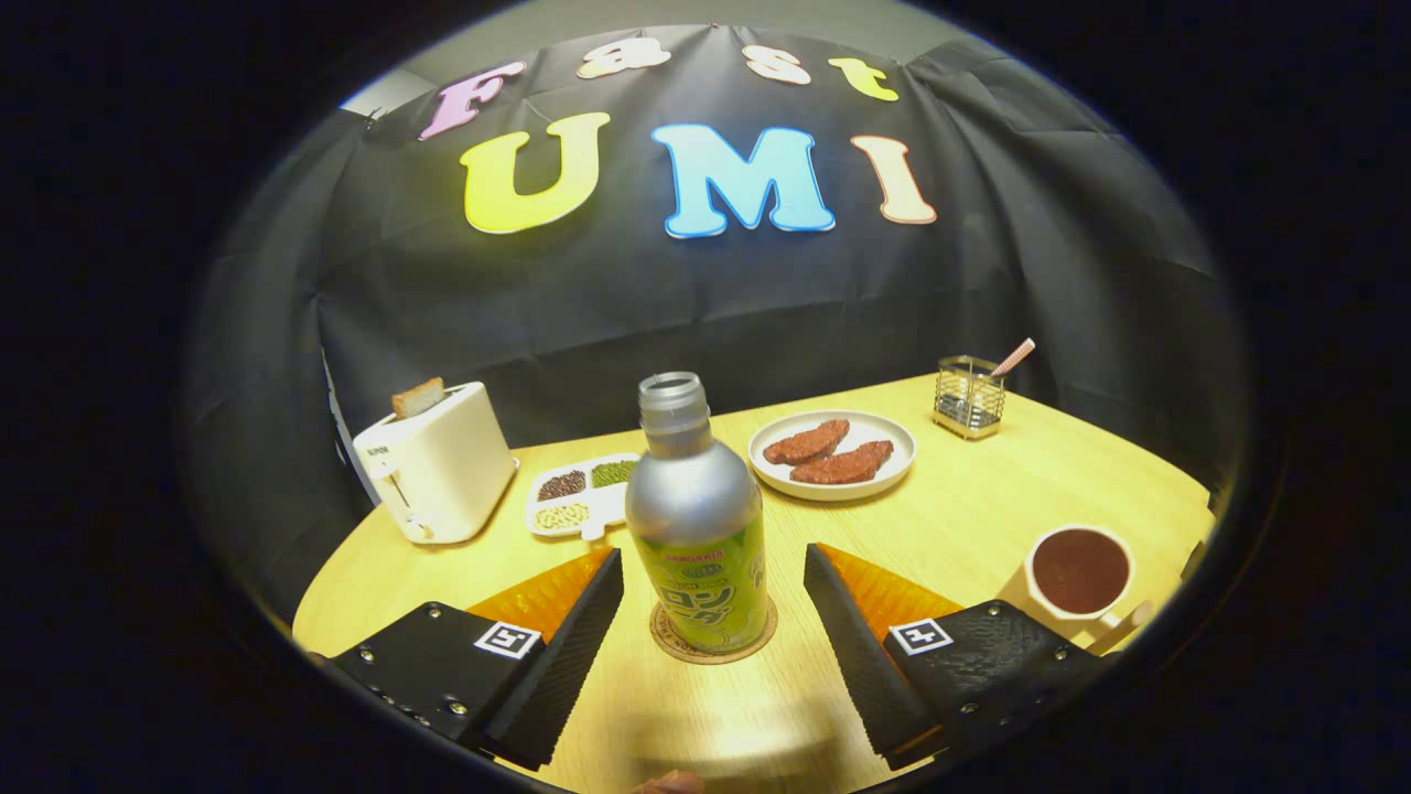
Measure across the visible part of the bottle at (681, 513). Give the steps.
Real span ≈ 5.5 cm
Edges: (627, 516), (762, 509)
Span in the image = √((762 - 627)² + (516 - 509)²) = 135 px
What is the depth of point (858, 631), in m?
0.076
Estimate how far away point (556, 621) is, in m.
0.080
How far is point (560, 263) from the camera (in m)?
0.542
